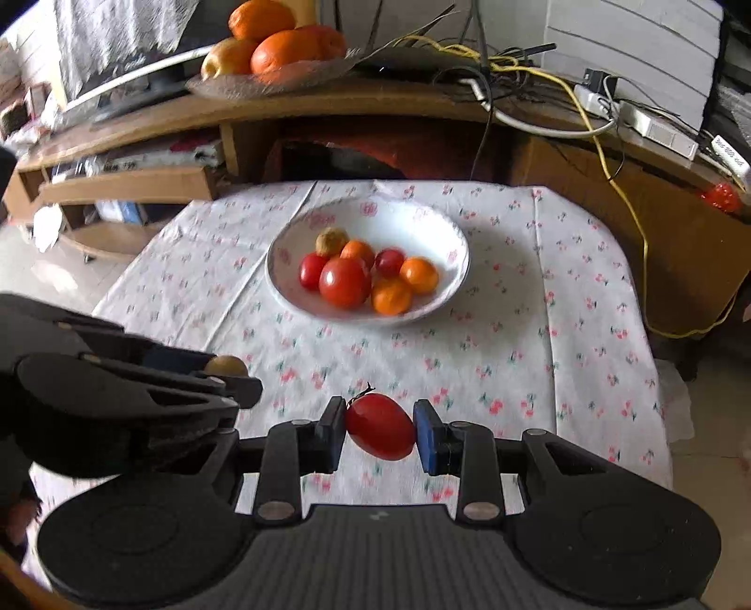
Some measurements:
If a loop walks image rows from top to bottom, which of the small orange located at (418, 272) or the small red tomato located at (379, 426) does it hit first?
The small orange.
Of the statements the small red tomato located at (379, 426) is nearer or the small orange located at (418, 272) is nearer, regarding closeness to the lens, which one is an error?
The small orange is nearer.
